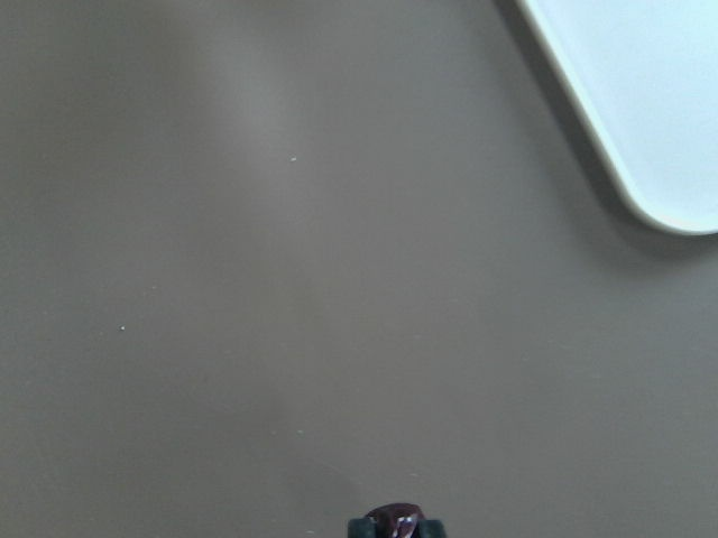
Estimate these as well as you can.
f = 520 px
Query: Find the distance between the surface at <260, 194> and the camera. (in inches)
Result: 10.8 in.
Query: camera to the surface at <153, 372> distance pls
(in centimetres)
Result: Maybe 26.3 cm.
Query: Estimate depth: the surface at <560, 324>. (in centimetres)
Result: Somewhere near 24.9 cm.
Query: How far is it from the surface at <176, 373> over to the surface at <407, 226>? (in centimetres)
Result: Around 13.8 cm, point to point.
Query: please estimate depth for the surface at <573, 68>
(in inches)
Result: Depth: 10.6 in.
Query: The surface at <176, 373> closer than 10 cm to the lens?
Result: No
